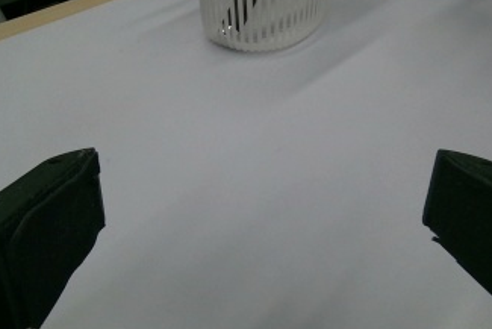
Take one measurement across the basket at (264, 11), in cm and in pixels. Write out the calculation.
Physical span ≈ 11.4 cm
Opposite edges: (202, 15), (324, 15)
Apparent span = 324 − 202 = 122 px
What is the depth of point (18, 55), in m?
0.31
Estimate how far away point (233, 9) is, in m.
0.26
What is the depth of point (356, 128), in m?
0.22
